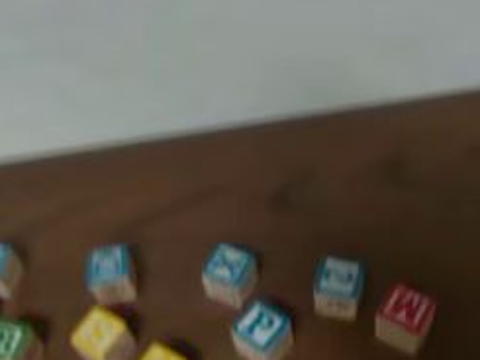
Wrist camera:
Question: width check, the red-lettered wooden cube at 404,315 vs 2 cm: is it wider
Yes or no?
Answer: yes

